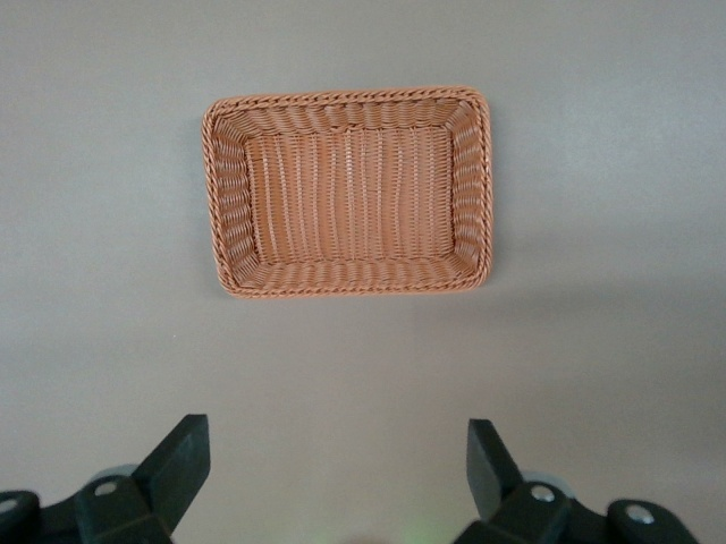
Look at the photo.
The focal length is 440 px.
The surface at (440, 416) closer than the surface at (230, 162)? (Y/N)
Answer:
N.
Does the surface at (42, 449) appear closer to the camera than the surface at (51, 102) in this picture? (Y/N)
Answer:
N.
Depth estimate for the surface at (293, 235), please.
Answer:
60.0 centimeters.
Let me know the depth of the surface at (381, 423).
Answer:
65.1 centimeters.
Depth estimate for the surface at (123, 314), please.
Answer:
62.9 centimeters.
How far do you reckon the surface at (381, 423) is from the surface at (123, 314)?
Answer:
40.8 centimeters.
